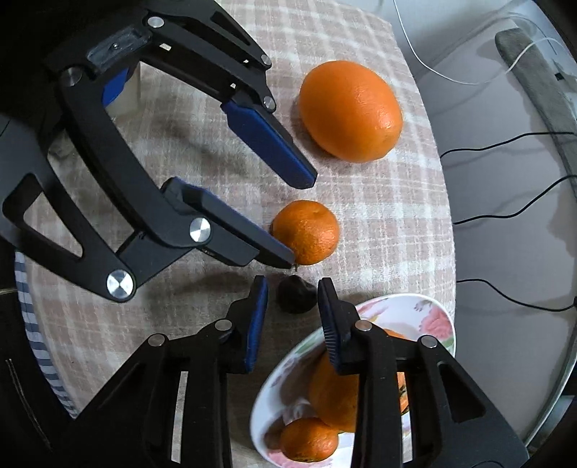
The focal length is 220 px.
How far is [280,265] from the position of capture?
0.313ft

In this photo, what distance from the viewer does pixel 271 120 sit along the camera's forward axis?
9.0 centimetres

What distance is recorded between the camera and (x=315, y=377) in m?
0.107

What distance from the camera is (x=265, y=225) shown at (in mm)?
141

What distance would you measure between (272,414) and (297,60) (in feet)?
0.905

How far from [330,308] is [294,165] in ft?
0.225

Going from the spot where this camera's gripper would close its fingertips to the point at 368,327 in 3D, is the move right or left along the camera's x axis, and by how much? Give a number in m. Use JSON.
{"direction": "right", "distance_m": 0.029}

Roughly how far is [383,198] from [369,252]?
45 millimetres

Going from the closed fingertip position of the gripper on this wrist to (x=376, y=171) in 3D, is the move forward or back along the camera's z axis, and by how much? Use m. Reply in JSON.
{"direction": "forward", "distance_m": 0.035}

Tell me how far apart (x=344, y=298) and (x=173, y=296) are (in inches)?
4.53

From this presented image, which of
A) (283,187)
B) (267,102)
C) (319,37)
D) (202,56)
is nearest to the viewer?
(202,56)

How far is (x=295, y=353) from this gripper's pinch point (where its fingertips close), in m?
0.040

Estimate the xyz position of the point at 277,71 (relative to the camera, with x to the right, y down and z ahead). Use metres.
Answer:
(-0.011, -0.131, 0.153)

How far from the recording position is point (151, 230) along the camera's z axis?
50mm

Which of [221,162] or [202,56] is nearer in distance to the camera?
[202,56]

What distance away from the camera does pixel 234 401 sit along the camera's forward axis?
0.397 ft

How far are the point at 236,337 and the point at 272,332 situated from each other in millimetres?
68

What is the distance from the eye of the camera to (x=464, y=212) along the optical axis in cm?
31.8

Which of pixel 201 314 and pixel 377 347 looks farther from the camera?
pixel 201 314

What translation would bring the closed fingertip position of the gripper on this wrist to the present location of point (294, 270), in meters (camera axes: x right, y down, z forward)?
(0.001, -0.008, 0.013)

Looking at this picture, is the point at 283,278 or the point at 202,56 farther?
the point at 283,278

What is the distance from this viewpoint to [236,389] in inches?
4.86

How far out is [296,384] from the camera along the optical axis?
0.386 feet

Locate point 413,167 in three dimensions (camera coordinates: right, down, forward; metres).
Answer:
(0.112, -0.055, 0.175)

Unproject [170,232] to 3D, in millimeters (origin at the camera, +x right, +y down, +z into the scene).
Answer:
(-32, 1, 54)

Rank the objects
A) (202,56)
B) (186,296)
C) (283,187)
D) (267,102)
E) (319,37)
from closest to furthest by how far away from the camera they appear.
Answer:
(202,56) → (267,102) → (186,296) → (283,187) → (319,37)

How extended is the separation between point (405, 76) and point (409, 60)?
22.5 centimetres
